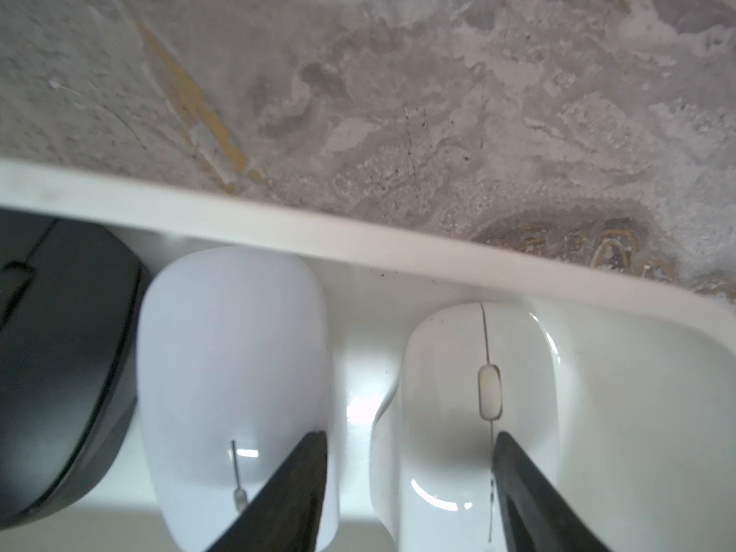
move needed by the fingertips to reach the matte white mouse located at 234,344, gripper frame Left 2.0 inches, up 1.2 inches, forward 0.3 inches
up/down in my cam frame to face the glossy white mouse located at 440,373 Up
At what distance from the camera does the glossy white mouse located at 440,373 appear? 3.8 inches
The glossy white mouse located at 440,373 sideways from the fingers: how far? Right 0.3 inches
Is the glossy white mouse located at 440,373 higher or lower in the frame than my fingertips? Higher
